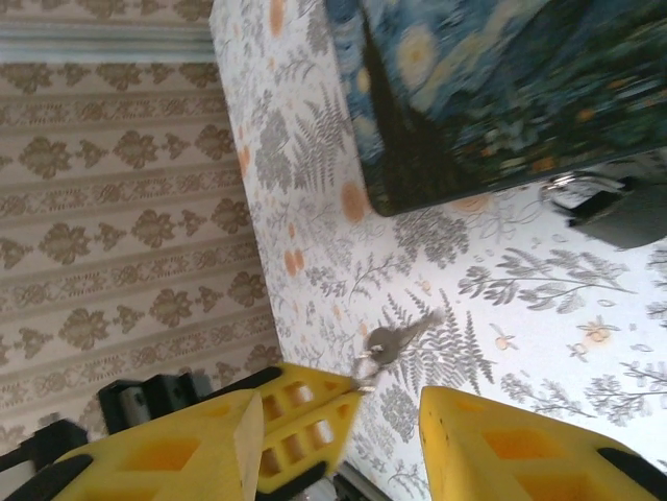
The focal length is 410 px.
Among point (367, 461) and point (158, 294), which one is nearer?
point (367, 461)

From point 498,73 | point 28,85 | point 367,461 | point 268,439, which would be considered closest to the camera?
point 498,73

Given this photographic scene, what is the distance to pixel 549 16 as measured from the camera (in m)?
0.112

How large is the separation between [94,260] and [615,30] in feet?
2.423

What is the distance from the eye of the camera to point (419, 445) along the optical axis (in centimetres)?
36.7

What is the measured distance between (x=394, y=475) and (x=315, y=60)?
0.427 metres

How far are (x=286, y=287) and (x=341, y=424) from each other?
1.474 ft

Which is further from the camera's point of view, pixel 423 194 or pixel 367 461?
pixel 367 461

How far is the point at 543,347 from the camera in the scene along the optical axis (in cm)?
22.7

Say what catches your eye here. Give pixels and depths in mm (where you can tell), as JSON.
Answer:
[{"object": "key ring", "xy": [365, 367]}, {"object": "dark padlock", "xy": [626, 214], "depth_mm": 151}, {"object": "floral counter", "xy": [542, 333], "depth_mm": 225}, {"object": "starry blue box", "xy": [469, 94], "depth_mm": 143}]

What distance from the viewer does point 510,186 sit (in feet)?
0.453

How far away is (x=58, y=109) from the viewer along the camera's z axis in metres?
0.659

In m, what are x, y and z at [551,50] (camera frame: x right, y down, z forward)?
(0.061, -0.056, 0.114)

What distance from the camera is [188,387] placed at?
209 millimetres

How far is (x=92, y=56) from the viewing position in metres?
0.677

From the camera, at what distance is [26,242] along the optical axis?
24.71 inches

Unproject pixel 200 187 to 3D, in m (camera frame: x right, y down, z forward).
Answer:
(-0.251, -0.116, 0.749)

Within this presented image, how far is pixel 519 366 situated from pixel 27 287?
701mm
